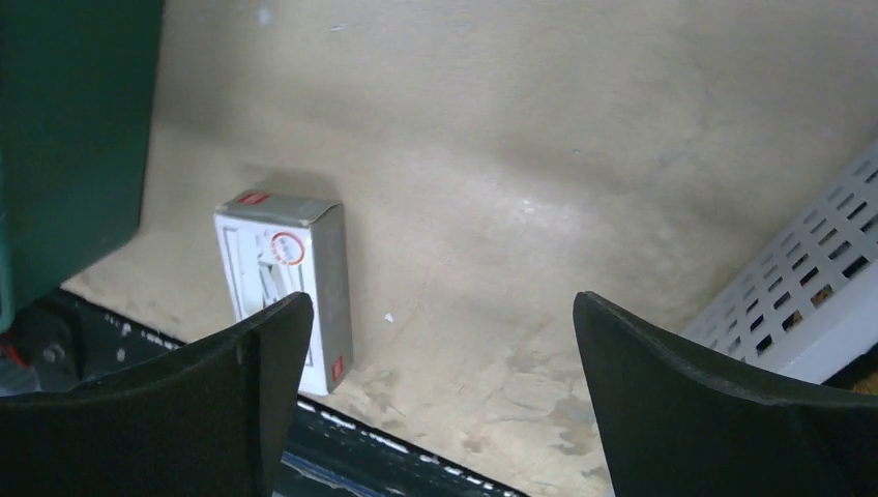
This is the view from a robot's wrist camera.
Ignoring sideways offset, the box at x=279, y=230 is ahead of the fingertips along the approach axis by 0.06 m.
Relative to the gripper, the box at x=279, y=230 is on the left.
